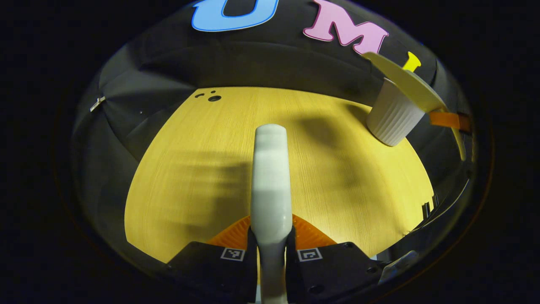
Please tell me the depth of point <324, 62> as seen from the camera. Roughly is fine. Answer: 40 cm
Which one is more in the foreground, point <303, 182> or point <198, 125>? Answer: point <303, 182>
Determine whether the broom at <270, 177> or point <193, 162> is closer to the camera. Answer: the broom at <270, 177>
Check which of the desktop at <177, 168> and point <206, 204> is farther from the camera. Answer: the desktop at <177, 168>
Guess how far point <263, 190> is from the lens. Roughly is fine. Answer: 11 cm
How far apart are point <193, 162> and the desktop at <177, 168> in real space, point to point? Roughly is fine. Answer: 5 cm
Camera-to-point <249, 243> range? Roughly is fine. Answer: 8 cm
